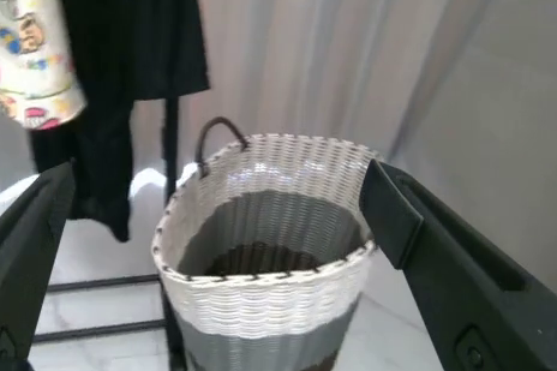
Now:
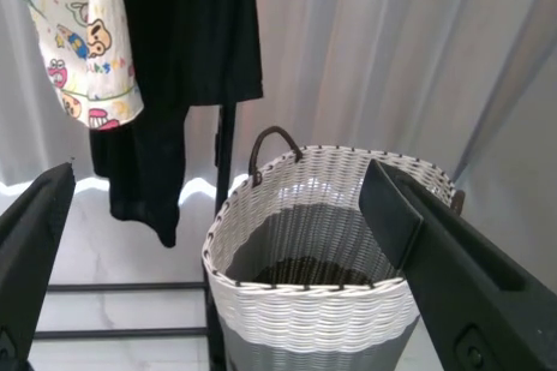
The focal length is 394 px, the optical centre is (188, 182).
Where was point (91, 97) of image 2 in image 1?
[27, 96]
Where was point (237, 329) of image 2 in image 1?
[192, 321]
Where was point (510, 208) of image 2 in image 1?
[438, 184]
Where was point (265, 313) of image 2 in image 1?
[218, 305]
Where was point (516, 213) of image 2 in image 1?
[443, 188]
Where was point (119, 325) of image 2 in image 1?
[75, 326]
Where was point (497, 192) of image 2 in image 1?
[427, 170]
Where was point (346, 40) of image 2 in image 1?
[286, 29]
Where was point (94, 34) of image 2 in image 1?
[25, 29]
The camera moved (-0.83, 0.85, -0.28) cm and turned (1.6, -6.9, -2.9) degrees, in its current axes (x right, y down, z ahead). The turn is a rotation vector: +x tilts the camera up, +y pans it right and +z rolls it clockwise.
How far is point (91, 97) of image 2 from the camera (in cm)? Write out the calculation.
In image 1: (27, 96)
Lens distortion: small
Without the rotation = (27, 96) rotated by (-1.6, 6.9, 2.9) degrees = (85, 104)
Disparity in y = 104 − 97 = 7 px, too small to triangulate
Depth by eye ≈ 50.1 cm
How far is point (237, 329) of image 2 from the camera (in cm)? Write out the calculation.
In image 1: (192, 321)
Lens distortion: small
Without the rotation = (192, 321) rotated by (-1.6, 6.9, 2.9) degrees = (233, 336)
Disparity in y = 336 − 329 = 7 px, too small to triangulate
Depth by eye ≈ 58.9 cm
